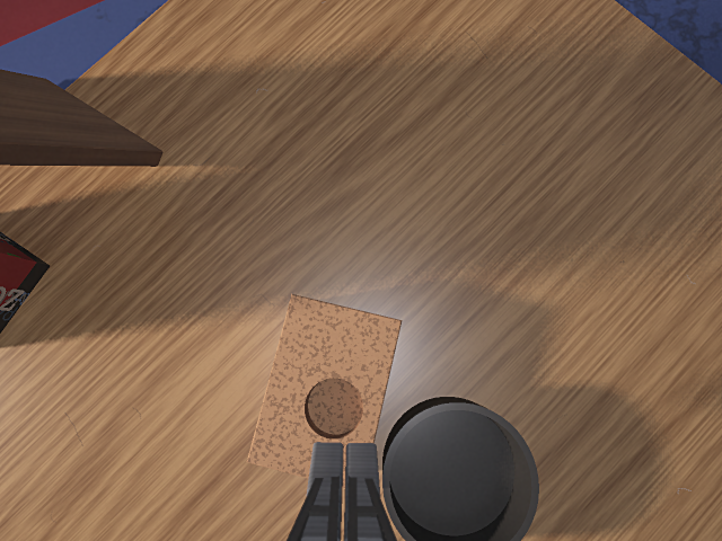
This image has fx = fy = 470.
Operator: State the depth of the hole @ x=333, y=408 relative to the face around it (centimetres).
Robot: 0.9 cm
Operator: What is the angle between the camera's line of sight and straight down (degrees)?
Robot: 10 degrees
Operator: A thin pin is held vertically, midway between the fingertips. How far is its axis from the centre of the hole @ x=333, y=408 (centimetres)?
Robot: 1.1 cm
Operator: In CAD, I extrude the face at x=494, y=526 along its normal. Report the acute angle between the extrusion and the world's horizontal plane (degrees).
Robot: 2 degrees
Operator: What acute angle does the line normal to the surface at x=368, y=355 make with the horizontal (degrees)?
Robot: 90 degrees
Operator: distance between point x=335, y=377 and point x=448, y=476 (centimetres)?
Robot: 6.4 cm
